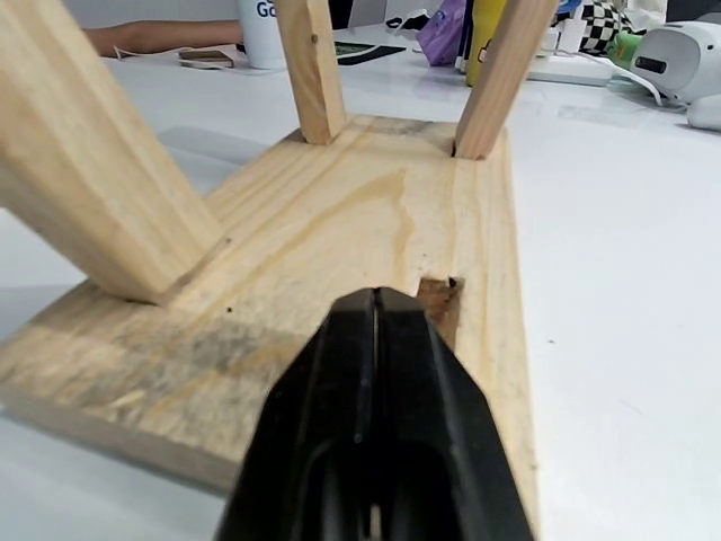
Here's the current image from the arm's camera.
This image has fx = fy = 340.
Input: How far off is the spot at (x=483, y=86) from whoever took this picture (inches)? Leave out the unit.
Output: 6.8
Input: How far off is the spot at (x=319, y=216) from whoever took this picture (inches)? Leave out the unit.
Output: 5.9
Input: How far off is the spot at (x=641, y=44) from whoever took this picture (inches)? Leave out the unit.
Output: 17.1
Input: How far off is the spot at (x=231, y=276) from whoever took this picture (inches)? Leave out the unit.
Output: 4.7
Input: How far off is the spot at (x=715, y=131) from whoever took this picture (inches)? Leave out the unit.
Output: 11.6
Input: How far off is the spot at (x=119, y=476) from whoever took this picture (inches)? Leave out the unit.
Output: 3.3
